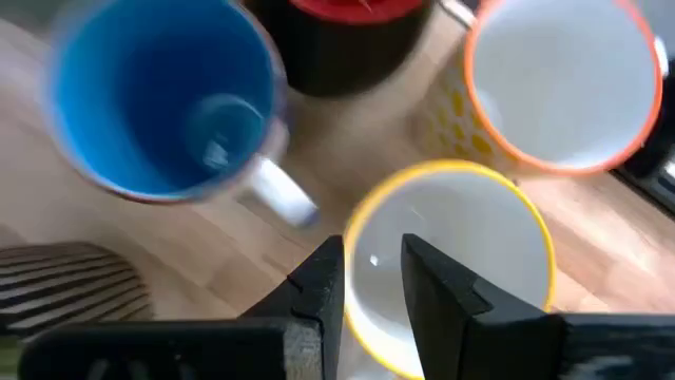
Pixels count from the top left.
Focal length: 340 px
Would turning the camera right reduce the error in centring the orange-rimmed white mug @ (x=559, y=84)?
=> yes
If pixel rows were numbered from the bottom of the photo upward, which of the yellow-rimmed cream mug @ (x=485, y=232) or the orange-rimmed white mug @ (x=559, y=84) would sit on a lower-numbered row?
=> the yellow-rimmed cream mug
